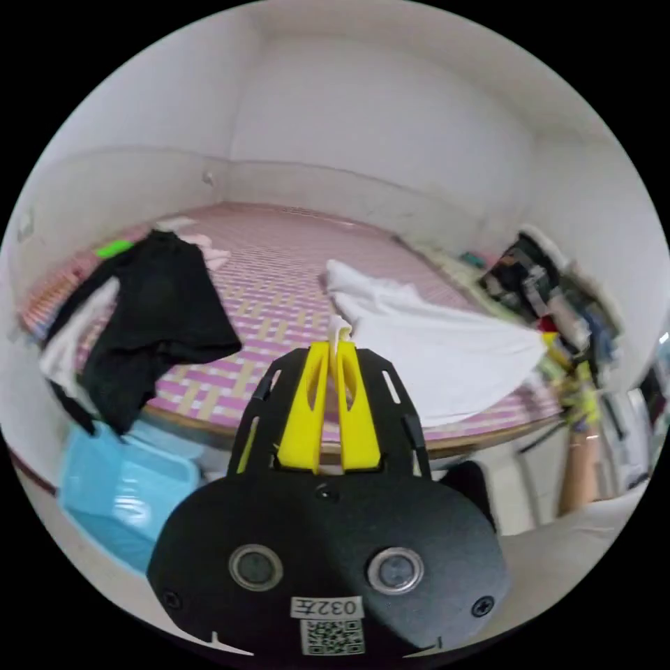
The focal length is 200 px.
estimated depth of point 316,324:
16.7 inches
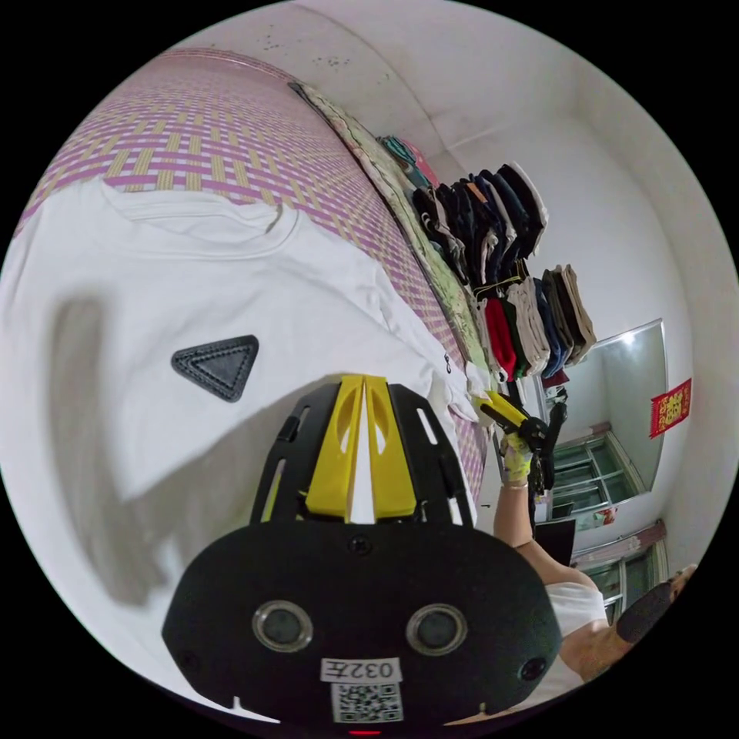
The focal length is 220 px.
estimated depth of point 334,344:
7.3 inches
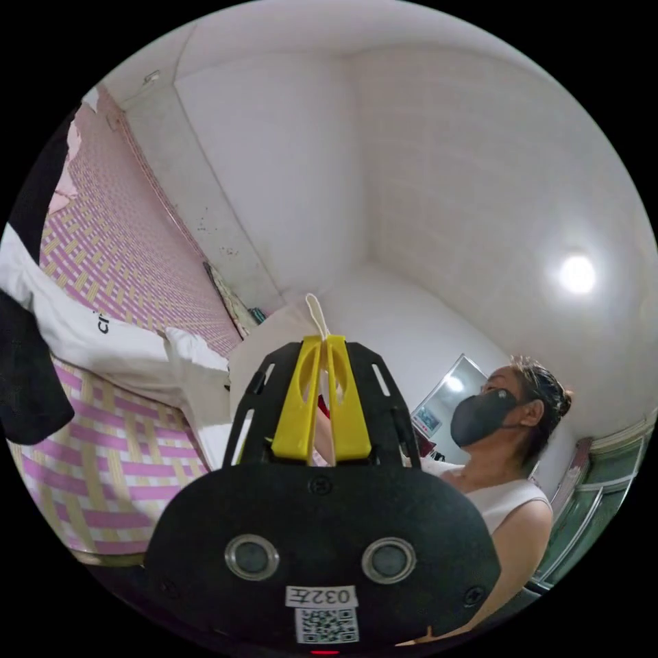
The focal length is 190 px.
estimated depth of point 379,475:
1.9 inches
